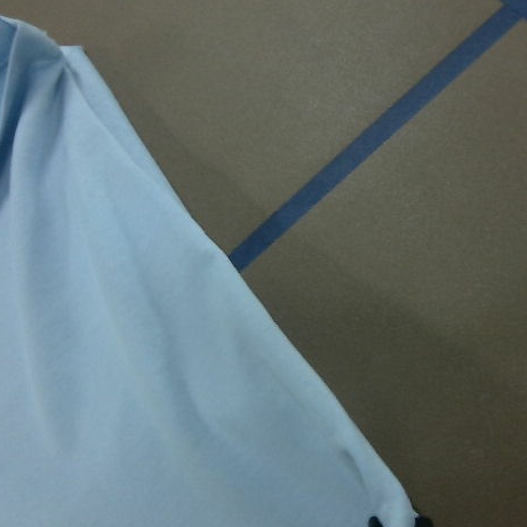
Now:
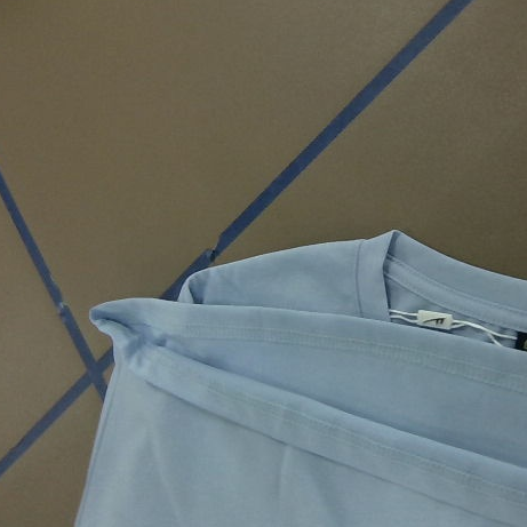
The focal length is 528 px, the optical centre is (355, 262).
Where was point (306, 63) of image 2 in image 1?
[202, 167]
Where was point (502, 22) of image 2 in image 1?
[477, 128]
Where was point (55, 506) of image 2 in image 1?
out of view
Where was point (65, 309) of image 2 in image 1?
out of view
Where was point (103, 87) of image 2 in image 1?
out of view
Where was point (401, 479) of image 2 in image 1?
out of view
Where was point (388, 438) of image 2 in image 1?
out of view
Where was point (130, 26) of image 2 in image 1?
out of view
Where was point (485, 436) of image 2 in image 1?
out of view
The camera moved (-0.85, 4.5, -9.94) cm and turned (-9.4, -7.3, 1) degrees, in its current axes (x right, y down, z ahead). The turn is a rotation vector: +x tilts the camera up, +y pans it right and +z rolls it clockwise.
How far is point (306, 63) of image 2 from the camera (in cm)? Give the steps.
In image 1: (202, 167)
Lens distortion: small
With the camera's turn undone = (202, 167) rotated by (9.4, 7.3, -1) degrees = (265, 80)
Disparity in x = 265 − 306 = -41 px
Pixels from centre = 265 − 355 = -90 px
Depth = (focal length × move right − pixels from centre × move ahead) / disparity = (528 × (-0.85) − (-90) × (-9.94)) / (-41) = (-448.8 − 894.6) / (-41) = -1343.4 / (-41) = 32.8 cm
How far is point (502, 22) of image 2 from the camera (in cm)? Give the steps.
In image 1: (477, 128)
Lens distortion: small
With the camera's turn undone = (477, 128) rotated by (9.4, 7.3, -1) degrees = (557, 20)
Disparity in x = 557 − 502 = 55 px
Pixels from centre = 557 − 355 = 202 px
Depth = (focal length × move right − pixels from centre × move ahead) / disparity = (528 × (-0.85) − 202 × (-9.94)) / 55 = (-448.8 − (-2007.88)) / 55 = 1559.08 / 55 = 28.3 cm
